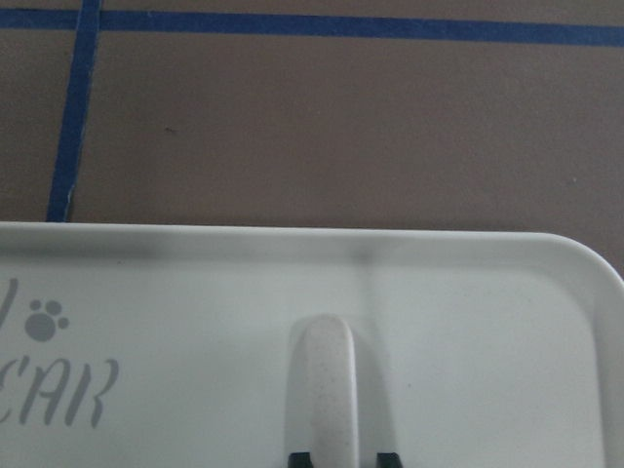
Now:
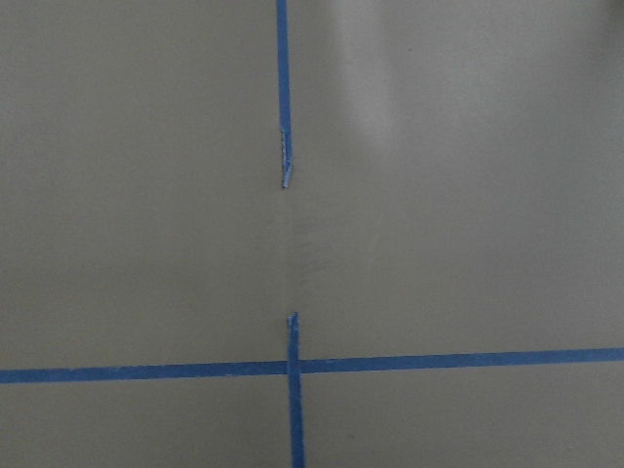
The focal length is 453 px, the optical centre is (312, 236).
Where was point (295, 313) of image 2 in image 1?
out of view
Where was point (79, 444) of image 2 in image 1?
out of view
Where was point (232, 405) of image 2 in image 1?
out of view
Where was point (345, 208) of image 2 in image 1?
out of view
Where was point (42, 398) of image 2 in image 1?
out of view
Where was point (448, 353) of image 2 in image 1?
[373, 19]
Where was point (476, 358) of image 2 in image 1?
[424, 30]
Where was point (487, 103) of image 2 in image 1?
out of view
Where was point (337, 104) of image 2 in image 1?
out of view
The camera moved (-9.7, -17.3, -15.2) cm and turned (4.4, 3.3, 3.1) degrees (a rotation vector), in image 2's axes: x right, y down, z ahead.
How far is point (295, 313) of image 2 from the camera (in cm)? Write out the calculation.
Match in image 1: out of view, so can't triangulate
Estimated depth ≈ 36.1 cm
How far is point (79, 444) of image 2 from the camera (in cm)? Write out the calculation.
Match in image 1: out of view, so can't triangulate
Estimated depth ≈ 32.9 cm
